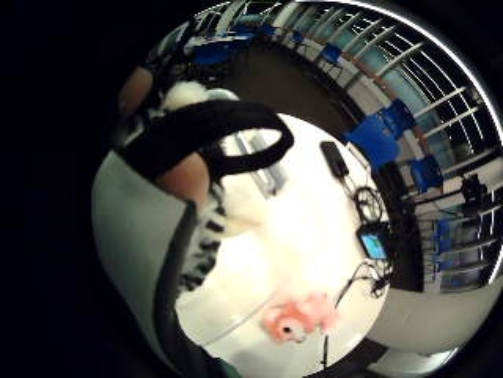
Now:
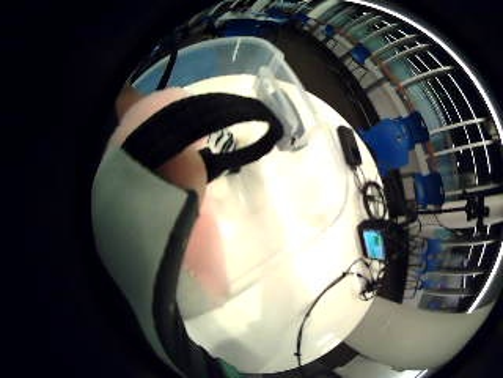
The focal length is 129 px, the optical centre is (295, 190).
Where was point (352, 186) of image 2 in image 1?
[343, 197]
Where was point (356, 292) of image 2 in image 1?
[366, 292]
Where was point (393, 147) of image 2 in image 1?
[382, 141]
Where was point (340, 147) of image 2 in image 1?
[325, 163]
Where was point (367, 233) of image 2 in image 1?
[365, 238]
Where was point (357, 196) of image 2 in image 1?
[349, 204]
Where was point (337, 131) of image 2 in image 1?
[320, 148]
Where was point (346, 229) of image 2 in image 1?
[345, 237]
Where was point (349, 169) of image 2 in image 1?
[338, 182]
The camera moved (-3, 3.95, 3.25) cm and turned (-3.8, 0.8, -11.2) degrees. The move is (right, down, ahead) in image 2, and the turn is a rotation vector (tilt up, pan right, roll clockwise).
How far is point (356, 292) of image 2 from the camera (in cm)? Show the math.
Same point in image 1: (366, 292)
Lens distortion: too large to triangulate
Depth by eye: about 33.6 cm
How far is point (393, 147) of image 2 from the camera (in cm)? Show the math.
Same point in image 1: (382, 141)
Lens distortion: too large to triangulate
Depth by eye: about 76.7 cm
